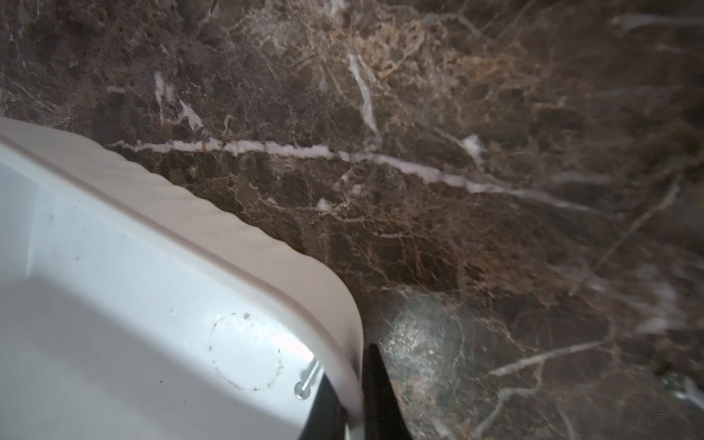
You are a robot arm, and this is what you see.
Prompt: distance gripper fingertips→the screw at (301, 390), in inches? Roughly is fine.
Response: 3 in.

